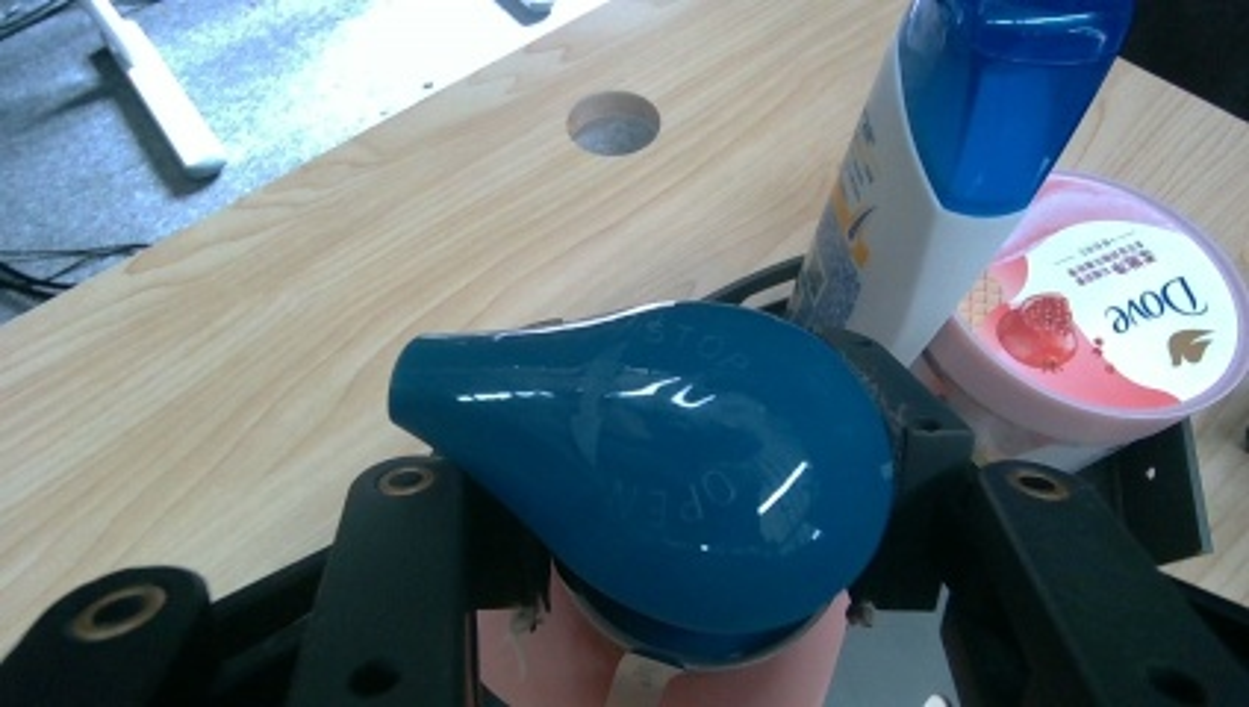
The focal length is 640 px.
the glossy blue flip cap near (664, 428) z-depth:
6.9 cm.
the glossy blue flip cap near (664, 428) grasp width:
4.4 cm.
